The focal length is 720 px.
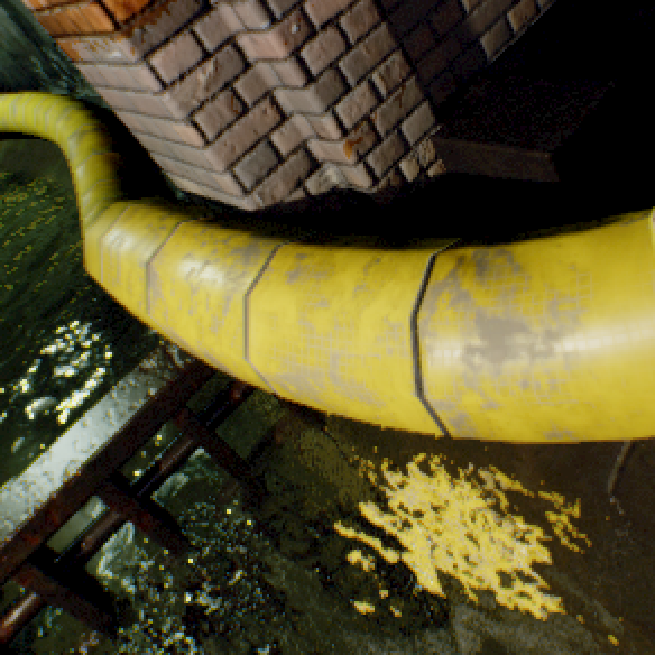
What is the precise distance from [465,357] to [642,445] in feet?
2.56

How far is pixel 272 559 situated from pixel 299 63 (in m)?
1.59

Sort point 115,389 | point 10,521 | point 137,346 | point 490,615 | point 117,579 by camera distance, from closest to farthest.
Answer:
point 490,615, point 10,521, point 115,389, point 117,579, point 137,346

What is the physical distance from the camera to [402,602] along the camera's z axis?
2.14 metres

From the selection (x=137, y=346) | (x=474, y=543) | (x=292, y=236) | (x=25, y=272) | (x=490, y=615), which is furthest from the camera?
(x=25, y=272)

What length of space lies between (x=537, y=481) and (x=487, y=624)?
0.38 m

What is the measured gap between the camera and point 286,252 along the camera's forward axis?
173 centimetres

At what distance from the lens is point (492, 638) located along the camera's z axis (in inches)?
75.8

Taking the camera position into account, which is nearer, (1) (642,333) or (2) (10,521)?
(1) (642,333)

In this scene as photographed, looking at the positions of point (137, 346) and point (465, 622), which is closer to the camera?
point (465, 622)

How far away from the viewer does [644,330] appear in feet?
3.74

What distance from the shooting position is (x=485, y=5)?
2272 millimetres

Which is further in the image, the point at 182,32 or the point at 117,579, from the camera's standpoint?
the point at 117,579

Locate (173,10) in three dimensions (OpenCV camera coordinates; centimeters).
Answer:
(-40, -84, 184)

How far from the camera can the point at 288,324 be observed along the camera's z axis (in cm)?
164

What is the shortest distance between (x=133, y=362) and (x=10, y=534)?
1658 mm

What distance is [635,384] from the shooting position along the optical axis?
1166 mm

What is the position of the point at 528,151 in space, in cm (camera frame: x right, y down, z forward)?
(55, -48, 186)

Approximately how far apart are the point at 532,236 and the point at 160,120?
1.22 metres

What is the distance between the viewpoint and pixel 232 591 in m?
2.72

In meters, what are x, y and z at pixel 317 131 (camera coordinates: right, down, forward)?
(-0.02, -0.59, 2.08)

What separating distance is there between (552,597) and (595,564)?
0.45 ft

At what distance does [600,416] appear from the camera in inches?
49.4
